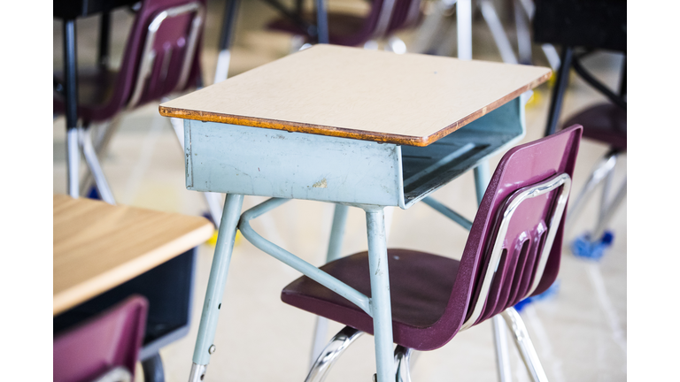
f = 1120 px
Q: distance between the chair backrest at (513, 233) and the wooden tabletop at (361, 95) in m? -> roughly 0.37m
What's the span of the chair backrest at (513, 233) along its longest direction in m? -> Approximately 0.44m.
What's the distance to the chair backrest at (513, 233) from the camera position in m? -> It's about 1.88m away.
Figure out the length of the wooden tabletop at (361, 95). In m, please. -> Probably 0.70m.
